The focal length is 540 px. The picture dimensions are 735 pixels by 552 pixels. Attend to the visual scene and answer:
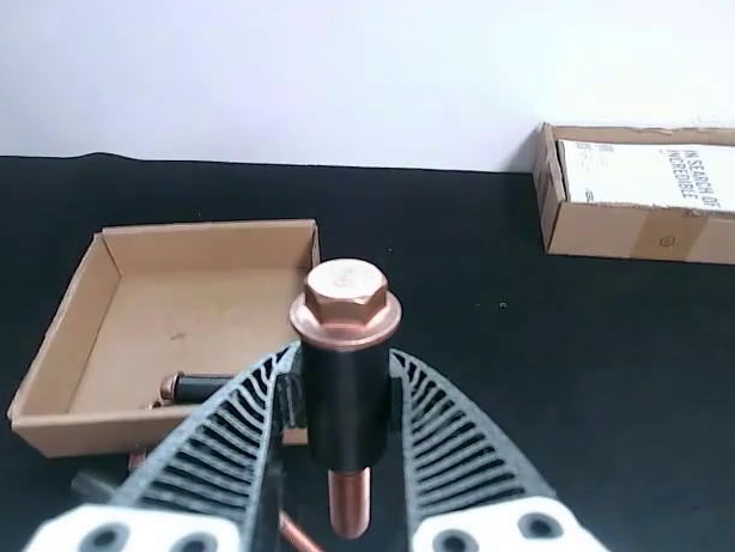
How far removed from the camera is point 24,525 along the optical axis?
0.957 ft

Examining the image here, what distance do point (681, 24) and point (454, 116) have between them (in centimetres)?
18.1

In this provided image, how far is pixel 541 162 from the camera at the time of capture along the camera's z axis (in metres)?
0.450

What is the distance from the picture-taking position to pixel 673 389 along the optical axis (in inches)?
12.95

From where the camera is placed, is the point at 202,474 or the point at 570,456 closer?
the point at 202,474

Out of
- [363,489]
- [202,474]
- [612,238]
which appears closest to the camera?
[202,474]

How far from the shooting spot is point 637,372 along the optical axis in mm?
339

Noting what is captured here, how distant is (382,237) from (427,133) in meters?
0.114

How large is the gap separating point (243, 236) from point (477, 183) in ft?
0.714

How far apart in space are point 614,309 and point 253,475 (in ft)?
1.129

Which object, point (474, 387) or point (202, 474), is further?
point (474, 387)

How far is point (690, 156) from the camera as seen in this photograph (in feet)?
1.395

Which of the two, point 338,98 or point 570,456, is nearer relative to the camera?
point 570,456

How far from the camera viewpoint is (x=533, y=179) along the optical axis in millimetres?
489

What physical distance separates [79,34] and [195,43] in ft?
0.323

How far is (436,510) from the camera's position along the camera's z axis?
3.31 inches

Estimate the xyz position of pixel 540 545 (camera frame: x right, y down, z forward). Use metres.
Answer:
(0.023, 0.036, 0.073)

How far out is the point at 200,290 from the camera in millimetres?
405

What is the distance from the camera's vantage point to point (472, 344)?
1.182ft

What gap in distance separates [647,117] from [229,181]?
37.0cm

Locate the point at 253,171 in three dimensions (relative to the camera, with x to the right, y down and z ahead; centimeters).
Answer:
(-10.8, -9.8, 51.2)

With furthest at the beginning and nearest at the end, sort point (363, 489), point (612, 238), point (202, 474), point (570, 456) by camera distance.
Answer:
point (612, 238), point (570, 456), point (363, 489), point (202, 474)

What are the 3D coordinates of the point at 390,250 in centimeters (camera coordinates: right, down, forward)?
(1.9, -2.0, 42.8)
